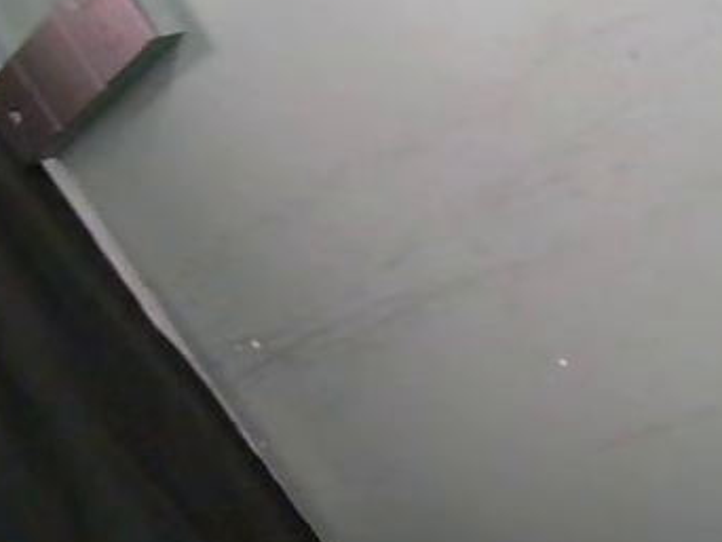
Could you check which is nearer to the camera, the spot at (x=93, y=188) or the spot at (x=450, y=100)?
The spot at (x=450, y=100)

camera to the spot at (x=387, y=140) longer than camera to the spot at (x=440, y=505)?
No

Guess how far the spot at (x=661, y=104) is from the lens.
62.7 centimetres

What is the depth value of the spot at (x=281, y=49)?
76.7 centimetres

